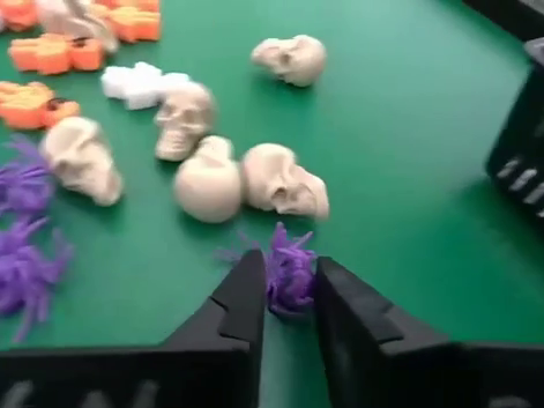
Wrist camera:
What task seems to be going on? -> The gripper seems to be picking up a purple toy spider from among small toys on a table.
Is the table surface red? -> No, the surface is green.
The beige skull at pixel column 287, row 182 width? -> It's about 3 centimeters across.
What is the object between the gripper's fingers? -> A purple toy spider
